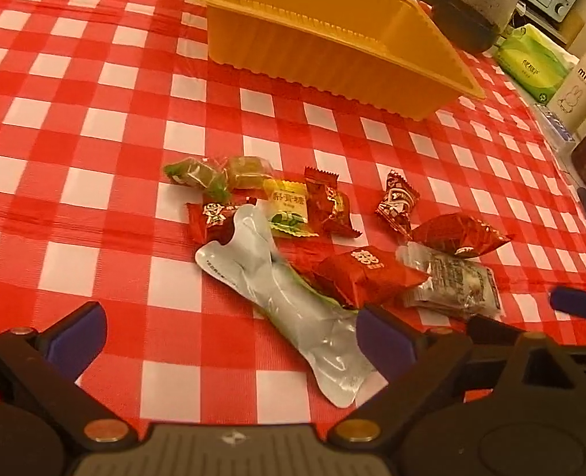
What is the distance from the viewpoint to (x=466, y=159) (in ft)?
1.329

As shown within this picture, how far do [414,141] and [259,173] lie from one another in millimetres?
188

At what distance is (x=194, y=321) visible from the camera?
0.206 meters

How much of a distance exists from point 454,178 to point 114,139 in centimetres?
29.1

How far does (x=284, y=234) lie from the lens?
255 mm

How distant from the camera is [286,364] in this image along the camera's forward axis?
0.699 ft

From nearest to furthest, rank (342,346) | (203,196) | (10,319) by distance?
(10,319) < (342,346) < (203,196)

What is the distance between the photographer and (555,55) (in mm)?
615

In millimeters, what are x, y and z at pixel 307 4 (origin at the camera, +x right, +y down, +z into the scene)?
(24, -269, 445)

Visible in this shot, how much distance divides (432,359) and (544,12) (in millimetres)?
1622

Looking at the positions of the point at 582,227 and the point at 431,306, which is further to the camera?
the point at 582,227

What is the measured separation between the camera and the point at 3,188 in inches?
7.82

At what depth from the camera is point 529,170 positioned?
45.8 centimetres

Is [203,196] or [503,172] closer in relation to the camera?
[203,196]

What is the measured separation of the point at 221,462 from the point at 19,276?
6.86 inches

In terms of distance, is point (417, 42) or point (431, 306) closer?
point (431, 306)

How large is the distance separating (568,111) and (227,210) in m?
0.621

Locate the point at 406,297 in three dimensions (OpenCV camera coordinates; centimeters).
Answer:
(7.0, 3.7, 25.5)

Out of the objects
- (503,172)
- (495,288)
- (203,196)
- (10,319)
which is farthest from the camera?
(503,172)

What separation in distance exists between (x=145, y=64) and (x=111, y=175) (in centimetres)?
12.0

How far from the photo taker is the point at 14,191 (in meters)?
0.201

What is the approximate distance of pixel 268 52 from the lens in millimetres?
317

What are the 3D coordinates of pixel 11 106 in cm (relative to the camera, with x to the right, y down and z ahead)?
(-18.6, -8.6, 23.0)
